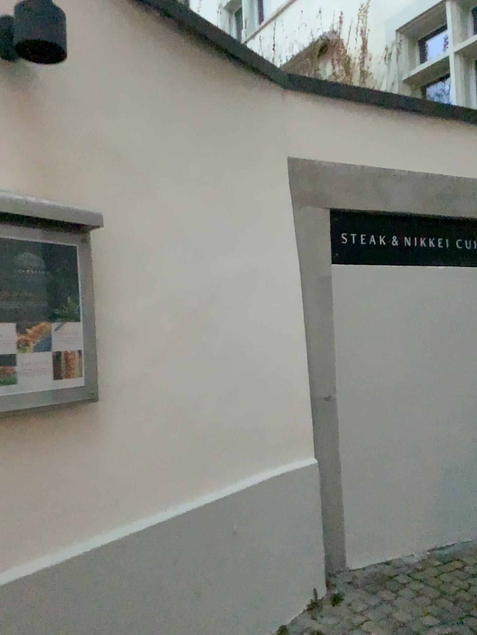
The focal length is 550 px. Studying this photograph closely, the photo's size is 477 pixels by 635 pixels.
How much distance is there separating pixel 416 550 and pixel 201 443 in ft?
5.30

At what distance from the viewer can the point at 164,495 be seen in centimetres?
193

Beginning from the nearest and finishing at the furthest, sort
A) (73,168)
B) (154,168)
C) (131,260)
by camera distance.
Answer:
(73,168) < (131,260) < (154,168)

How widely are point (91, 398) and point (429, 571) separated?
6.69 feet

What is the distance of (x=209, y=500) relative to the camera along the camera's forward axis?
2062mm

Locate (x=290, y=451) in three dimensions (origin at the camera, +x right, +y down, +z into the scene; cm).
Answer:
(23, 60, 250)

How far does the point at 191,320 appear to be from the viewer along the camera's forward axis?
6.88ft

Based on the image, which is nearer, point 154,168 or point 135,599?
point 135,599

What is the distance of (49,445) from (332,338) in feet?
5.32

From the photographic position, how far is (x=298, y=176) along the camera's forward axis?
9.00 ft

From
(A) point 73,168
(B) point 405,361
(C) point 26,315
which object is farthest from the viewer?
(B) point 405,361

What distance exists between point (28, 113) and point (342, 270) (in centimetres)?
175

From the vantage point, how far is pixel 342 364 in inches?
112

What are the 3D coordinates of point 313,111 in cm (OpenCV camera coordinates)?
(39, -105, 282)

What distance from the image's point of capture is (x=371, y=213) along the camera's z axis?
3009 millimetres

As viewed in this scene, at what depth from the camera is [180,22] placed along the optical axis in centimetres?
217

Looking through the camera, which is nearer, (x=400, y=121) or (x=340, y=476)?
(x=340, y=476)

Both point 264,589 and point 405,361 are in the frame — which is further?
point 405,361

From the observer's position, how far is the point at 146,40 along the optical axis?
2036 millimetres

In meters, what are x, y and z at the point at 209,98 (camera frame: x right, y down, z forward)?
(-0.12, -0.93, 2.34)

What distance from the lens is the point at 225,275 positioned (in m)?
2.30

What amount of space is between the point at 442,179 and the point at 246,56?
4.49 feet

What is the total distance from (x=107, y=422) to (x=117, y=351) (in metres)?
0.23
